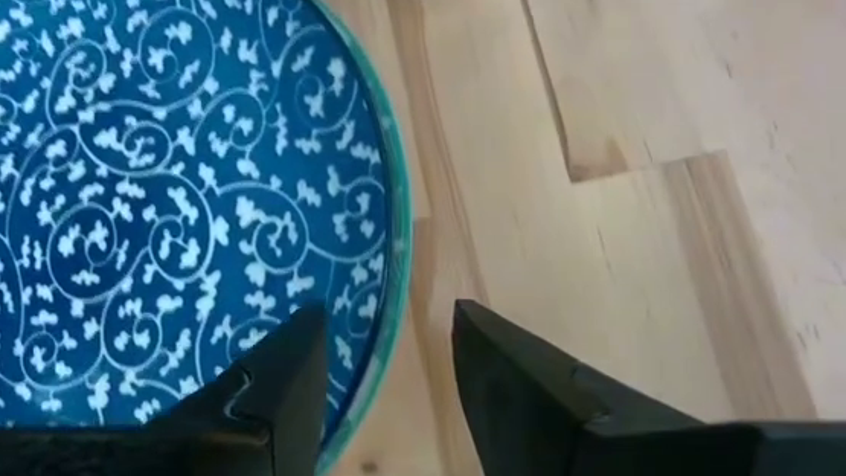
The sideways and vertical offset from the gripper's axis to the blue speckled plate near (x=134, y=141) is 0.088 m left and 0.027 m up.
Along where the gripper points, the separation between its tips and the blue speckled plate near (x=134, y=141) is 0.074 m.
